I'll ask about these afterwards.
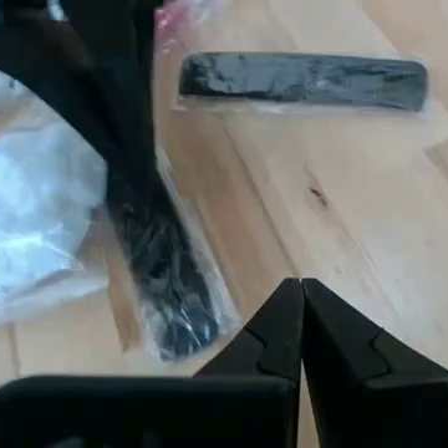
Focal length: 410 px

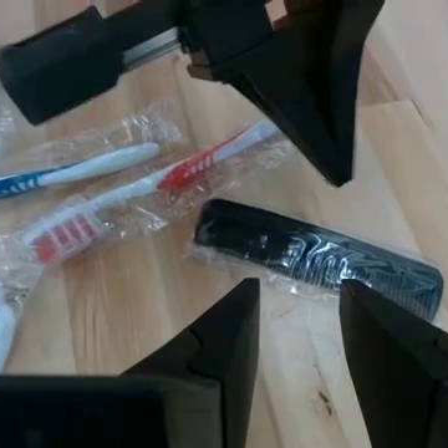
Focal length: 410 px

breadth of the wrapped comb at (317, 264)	3.0cm
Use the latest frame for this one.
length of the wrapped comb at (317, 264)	13.0cm
